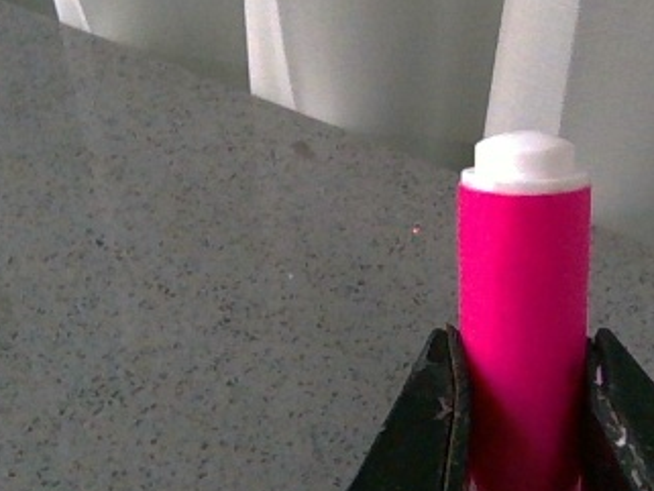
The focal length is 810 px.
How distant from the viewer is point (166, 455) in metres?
0.283

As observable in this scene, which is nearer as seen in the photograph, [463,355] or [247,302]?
[463,355]

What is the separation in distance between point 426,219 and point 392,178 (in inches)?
1.35

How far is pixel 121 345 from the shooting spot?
0.319 metres

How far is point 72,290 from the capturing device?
34.1 centimetres

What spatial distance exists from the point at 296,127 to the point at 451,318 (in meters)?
0.148

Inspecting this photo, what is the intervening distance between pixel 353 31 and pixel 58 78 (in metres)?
0.171

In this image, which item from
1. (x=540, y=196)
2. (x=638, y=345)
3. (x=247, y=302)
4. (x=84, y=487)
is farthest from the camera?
(x=247, y=302)

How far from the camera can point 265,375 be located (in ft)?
1.002

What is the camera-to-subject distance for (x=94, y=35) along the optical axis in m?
0.490

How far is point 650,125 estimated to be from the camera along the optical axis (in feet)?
1.124

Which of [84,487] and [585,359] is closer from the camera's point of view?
[585,359]

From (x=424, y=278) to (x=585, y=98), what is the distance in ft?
0.332

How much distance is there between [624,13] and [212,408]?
21.2cm

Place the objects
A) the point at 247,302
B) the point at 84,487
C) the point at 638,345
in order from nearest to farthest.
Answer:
the point at 84,487 < the point at 638,345 < the point at 247,302

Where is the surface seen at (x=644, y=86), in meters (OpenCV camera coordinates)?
(0.134, -0.067, 0.326)

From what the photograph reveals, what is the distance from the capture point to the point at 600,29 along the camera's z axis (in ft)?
0.988

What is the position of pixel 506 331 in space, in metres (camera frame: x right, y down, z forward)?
(0.019, 0.009, 0.086)

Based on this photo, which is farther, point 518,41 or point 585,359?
point 518,41

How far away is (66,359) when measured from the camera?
31.5 centimetres

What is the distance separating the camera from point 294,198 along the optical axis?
37.9 cm

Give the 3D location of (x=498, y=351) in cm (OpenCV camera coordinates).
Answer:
(1.8, 1.1, 8.7)
